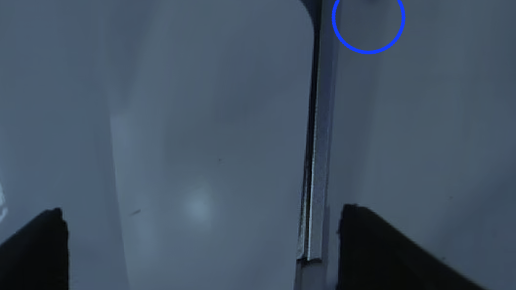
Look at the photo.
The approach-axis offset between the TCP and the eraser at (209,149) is 0.04 m.
